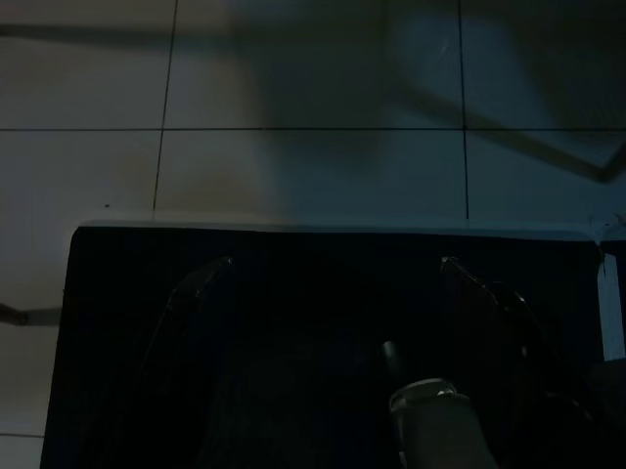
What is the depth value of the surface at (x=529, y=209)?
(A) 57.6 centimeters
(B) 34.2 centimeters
A
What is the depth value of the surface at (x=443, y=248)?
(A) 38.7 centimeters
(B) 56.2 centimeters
B
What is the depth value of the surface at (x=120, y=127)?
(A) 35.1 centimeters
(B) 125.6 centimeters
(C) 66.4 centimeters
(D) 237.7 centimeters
C
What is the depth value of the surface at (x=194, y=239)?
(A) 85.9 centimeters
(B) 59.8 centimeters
B
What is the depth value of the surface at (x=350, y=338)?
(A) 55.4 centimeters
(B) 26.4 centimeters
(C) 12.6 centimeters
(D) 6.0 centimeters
A
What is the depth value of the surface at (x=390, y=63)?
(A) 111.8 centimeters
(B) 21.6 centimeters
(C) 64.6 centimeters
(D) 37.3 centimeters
C
